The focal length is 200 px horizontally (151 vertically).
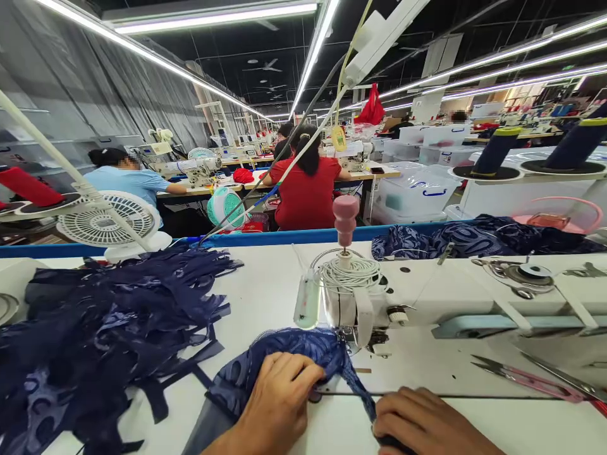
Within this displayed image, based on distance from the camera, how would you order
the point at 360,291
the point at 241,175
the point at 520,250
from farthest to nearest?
1. the point at 241,175
2. the point at 520,250
3. the point at 360,291

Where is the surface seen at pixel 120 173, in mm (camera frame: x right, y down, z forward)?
(-1011, -395, 1037)

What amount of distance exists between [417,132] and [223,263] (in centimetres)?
431.8

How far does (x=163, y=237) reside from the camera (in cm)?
69.4

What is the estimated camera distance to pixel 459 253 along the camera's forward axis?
0.40 metres

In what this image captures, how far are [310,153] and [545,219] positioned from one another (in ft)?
2.89

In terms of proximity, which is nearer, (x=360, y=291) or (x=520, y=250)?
(x=360, y=291)

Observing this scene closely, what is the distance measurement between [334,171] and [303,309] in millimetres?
1014

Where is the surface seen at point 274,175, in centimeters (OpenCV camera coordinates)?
(-16.9, -40.1, 114.7)

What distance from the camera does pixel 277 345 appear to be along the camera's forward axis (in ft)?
1.09

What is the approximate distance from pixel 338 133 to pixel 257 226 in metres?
1.12

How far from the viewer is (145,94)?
11.494 feet

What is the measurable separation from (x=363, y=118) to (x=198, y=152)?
4.439 feet

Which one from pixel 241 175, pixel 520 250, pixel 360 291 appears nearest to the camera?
pixel 360 291

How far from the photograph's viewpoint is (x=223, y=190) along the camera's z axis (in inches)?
45.80

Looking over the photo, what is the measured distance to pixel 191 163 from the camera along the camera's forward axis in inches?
53.78

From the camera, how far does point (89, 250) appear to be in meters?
0.76

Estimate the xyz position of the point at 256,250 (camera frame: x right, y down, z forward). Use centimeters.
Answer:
(-14.9, 9.6, 61.4)

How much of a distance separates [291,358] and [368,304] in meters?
0.22

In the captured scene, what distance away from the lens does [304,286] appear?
0.25 metres

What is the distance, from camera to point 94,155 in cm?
105.8
